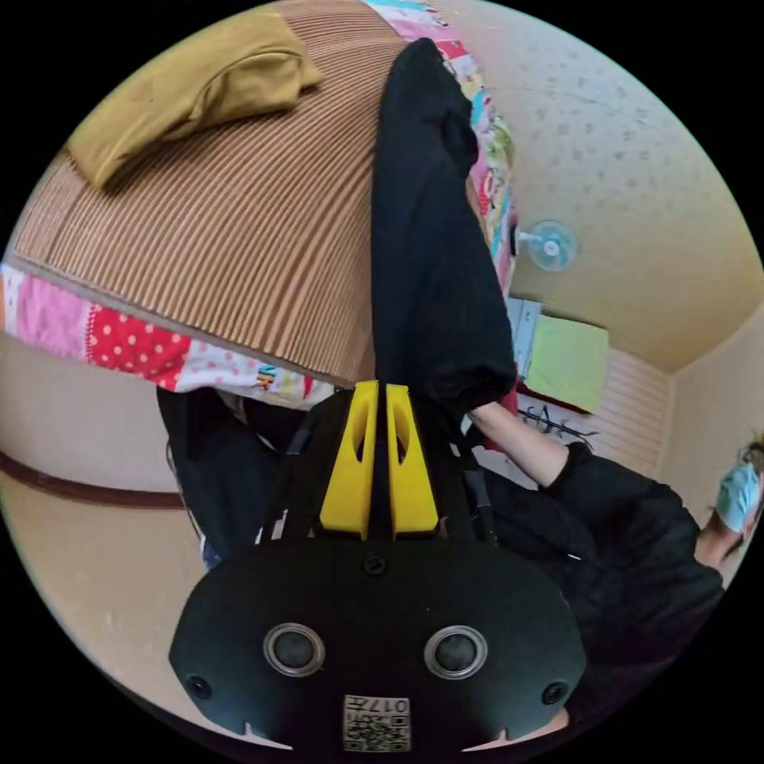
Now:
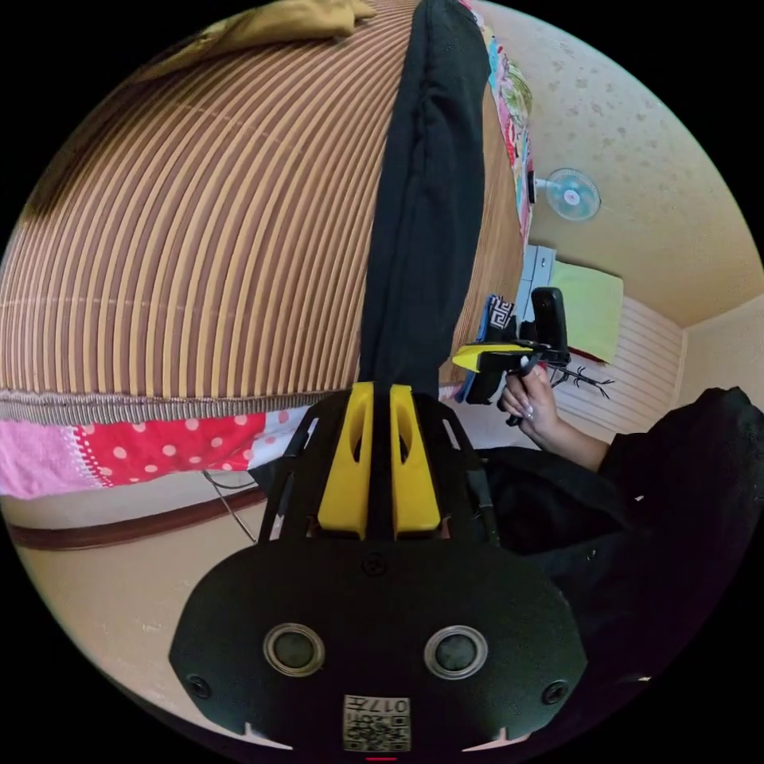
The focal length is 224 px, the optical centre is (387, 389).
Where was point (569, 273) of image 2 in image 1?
[553, 326]
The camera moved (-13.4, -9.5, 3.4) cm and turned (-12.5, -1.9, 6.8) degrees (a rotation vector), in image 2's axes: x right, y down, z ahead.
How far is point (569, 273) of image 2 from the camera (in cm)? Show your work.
Same point in image 1: (553, 326)
Lens distortion: too large to triangulate
Depth ≈ 169.9 cm
